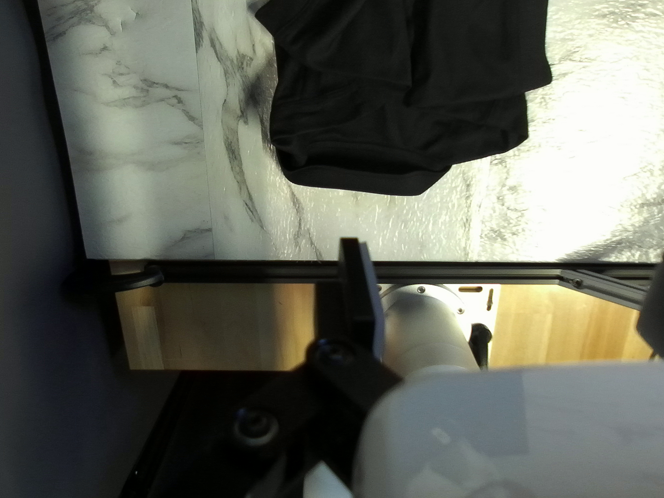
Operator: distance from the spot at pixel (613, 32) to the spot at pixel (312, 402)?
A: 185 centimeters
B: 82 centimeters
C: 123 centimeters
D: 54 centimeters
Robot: D
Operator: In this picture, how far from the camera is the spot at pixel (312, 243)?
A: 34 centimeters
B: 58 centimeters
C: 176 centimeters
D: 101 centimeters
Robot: B
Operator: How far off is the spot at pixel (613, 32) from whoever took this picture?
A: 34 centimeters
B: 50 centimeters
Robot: B
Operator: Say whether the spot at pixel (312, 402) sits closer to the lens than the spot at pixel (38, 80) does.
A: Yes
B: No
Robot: A
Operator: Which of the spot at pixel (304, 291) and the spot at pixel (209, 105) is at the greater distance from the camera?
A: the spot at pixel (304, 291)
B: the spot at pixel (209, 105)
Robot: A
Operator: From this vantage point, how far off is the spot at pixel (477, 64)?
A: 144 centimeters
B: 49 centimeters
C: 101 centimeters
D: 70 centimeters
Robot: B
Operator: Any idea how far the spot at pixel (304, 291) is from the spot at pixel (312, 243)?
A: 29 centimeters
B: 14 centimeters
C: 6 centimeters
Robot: C
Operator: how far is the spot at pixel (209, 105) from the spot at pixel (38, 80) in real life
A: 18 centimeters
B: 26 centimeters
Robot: A
